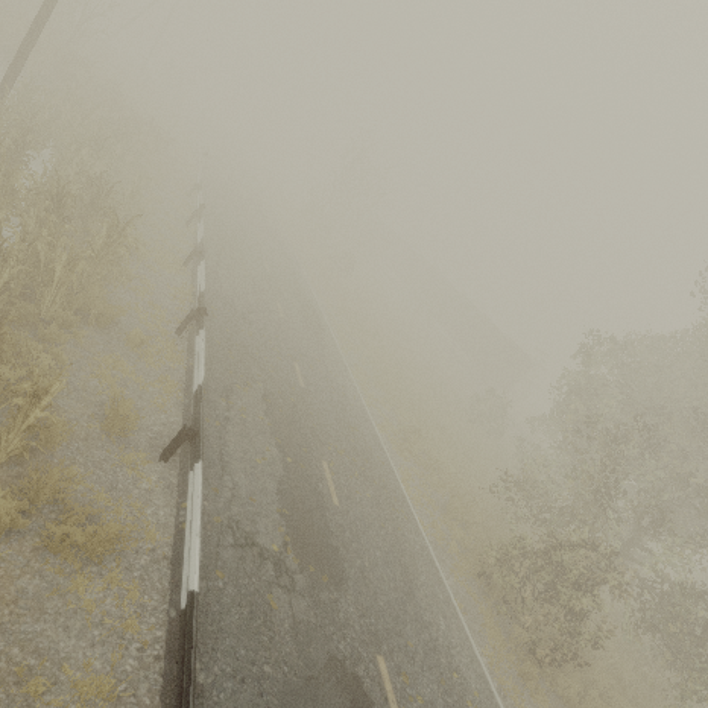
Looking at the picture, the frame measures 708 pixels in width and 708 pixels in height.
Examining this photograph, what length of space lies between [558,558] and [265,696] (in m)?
8.90

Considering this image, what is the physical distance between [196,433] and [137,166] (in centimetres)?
1852

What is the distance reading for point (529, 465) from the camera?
1683 centimetres

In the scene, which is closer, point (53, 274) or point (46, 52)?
point (53, 274)

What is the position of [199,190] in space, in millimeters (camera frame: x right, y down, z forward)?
(-7678, -8163, 24875)

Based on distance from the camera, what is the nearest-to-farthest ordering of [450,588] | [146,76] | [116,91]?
[450,588] < [116,91] < [146,76]

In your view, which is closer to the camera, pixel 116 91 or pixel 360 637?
pixel 360 637

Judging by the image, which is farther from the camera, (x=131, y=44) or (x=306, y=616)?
(x=131, y=44)

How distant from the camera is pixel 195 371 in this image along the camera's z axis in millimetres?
11030

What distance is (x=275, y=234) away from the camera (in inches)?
1314

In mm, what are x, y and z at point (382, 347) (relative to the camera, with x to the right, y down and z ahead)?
(1673, -388, 28257)

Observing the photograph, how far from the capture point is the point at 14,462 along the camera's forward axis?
22.9ft

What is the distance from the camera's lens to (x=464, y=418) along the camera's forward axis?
29.7m

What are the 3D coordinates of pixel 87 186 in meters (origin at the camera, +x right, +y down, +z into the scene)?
(-7.48, -4.72, 14.12)

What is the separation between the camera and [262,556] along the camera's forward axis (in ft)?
27.8

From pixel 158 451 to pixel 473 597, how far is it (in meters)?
9.25

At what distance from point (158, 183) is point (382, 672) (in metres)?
22.6

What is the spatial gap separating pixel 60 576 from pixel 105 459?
2.31 metres

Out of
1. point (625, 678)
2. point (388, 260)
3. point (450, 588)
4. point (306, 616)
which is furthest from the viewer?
point (388, 260)

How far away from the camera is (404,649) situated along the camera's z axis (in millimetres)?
9018
